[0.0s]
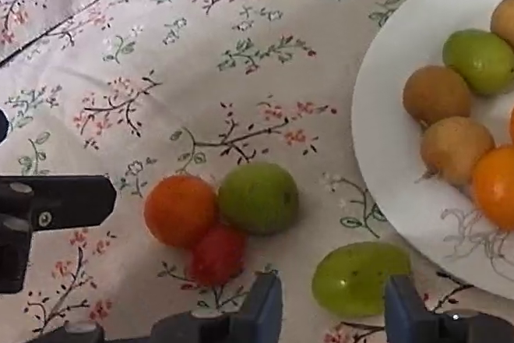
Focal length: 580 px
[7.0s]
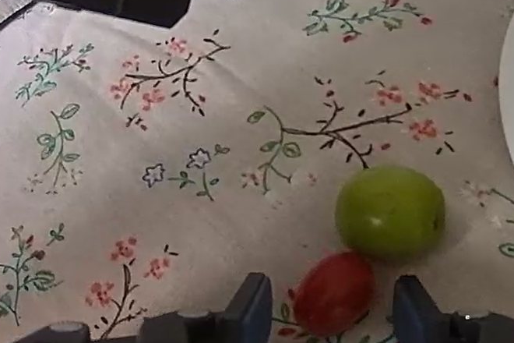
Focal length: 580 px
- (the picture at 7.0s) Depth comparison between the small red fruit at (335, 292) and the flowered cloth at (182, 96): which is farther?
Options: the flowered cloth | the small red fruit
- the flowered cloth
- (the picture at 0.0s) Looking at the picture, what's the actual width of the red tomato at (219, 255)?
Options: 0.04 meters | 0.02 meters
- 0.02 meters
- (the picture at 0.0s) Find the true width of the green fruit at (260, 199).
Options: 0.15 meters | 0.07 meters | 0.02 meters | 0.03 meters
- 0.03 meters
